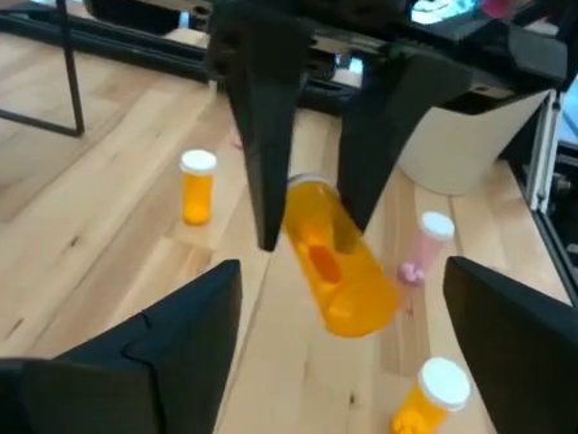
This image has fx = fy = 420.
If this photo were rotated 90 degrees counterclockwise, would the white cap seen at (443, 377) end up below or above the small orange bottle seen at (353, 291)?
above
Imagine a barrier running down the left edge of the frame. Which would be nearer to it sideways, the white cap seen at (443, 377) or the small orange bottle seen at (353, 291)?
the small orange bottle
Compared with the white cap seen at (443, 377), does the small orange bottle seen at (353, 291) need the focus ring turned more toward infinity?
no
